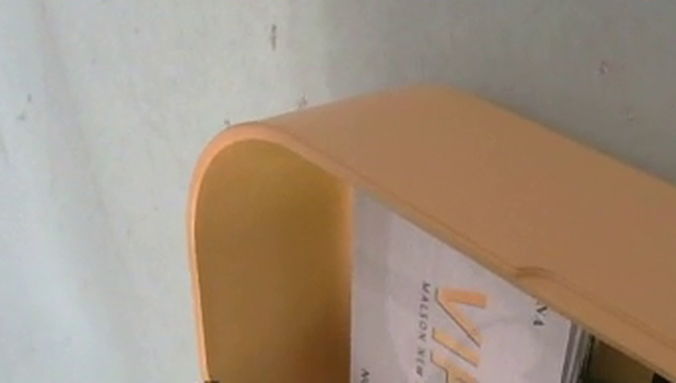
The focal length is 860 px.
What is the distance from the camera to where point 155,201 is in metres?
0.294

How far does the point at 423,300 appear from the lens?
152mm

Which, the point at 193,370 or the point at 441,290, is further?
the point at 193,370

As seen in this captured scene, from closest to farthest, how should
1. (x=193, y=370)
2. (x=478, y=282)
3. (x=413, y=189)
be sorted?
(x=413, y=189) < (x=478, y=282) < (x=193, y=370)

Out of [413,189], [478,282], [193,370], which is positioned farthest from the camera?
[193,370]

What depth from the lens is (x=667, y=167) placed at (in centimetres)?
12.8

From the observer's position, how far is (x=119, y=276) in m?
0.350

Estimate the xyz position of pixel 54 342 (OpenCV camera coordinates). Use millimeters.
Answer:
(-153, 82, 469)

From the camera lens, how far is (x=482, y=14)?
0.496 feet

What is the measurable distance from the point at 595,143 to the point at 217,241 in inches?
2.74

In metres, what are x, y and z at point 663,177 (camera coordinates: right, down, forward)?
(0.050, -0.002, 0.129)

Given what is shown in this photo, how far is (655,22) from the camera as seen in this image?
0.124 m

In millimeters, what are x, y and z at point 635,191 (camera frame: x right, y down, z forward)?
(42, 0, 119)

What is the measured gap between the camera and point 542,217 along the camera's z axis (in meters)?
0.112

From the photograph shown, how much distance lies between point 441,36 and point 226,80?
8.4cm

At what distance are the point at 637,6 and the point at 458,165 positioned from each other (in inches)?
1.37

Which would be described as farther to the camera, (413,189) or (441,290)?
(441,290)

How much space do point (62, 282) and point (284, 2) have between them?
265 mm

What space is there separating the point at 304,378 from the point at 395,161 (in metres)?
0.079

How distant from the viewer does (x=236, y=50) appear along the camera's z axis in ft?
0.726

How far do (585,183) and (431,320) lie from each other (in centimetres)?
4.4

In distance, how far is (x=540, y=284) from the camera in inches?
3.92
